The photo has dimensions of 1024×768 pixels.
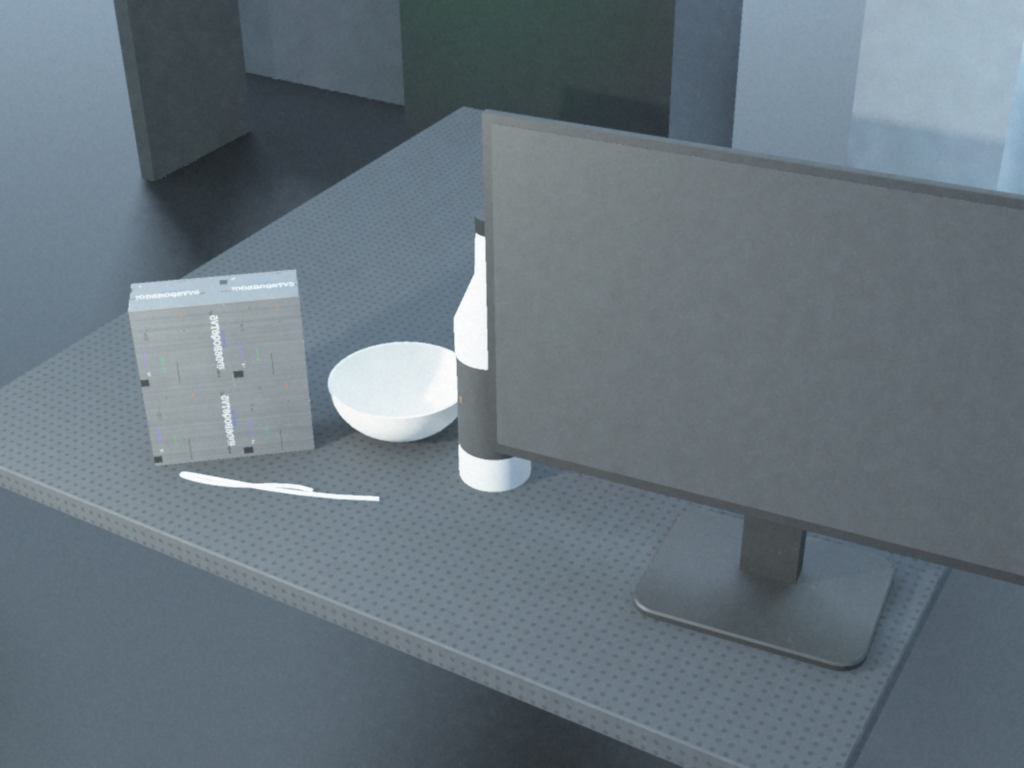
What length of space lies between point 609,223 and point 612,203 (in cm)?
1.9

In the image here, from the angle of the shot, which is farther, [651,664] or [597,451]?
[597,451]

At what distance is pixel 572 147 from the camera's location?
3.956ft

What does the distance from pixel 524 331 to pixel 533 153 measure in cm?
17.9

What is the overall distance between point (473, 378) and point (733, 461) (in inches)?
11.16

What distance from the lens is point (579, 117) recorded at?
2826 mm

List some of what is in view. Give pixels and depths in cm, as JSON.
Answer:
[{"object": "monitor", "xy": [761, 367], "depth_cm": 123.4}, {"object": "box", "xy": [222, 366], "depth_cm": 148.9}]

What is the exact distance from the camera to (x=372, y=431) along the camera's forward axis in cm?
153.1

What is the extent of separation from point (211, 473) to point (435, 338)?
362 mm

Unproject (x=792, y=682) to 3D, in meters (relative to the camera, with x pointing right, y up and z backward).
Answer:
(0.246, -0.262, -1.253)

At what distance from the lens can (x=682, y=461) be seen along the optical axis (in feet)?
4.332

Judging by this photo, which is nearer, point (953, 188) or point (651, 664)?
point (953, 188)

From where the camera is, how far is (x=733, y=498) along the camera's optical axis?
4.320ft

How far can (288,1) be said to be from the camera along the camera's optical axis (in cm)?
434.6

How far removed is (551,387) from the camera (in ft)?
4.403

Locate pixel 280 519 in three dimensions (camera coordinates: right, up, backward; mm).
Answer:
(-237, -138, -1459)

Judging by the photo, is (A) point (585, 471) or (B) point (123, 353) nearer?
(A) point (585, 471)

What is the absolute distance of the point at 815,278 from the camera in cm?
117.1
